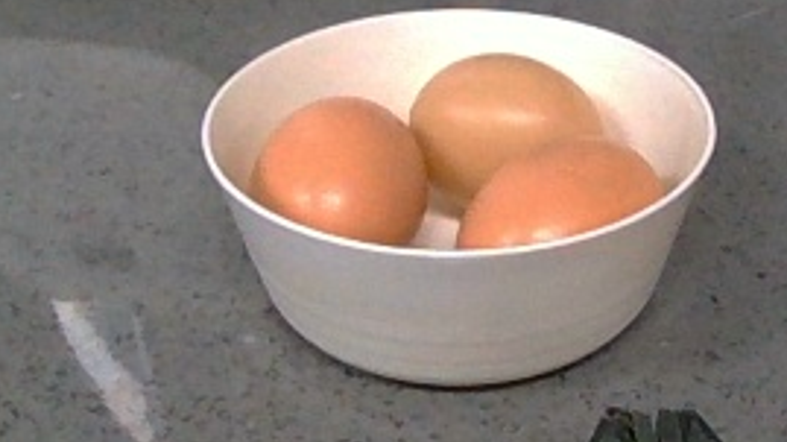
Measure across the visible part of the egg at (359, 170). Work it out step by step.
Physical span ≈ 3.9 cm
Endpoints: (268, 140), (426, 193)
Apparent span = √((426 − 268)² + (193 − 140)²) = 167 px
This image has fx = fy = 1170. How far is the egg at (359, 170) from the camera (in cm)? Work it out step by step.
Distance = focal length × physical span ÷ apparent span = 1170 × 3.9 ÷ 167 = 27.3 cm
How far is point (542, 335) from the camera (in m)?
0.249
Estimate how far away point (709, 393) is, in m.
0.263
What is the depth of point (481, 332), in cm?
24.3
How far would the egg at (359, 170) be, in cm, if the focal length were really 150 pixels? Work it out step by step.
Distance = focal length × physical span ÷ apparent span = 150 × 3.9 ÷ 167 = 3.5 cm
